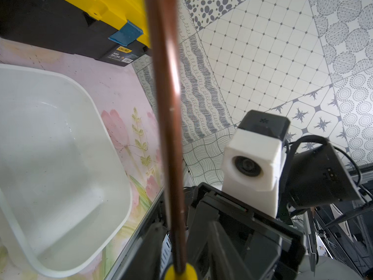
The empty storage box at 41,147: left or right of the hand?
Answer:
Left.
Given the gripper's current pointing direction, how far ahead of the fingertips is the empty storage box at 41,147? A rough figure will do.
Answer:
~16 cm.
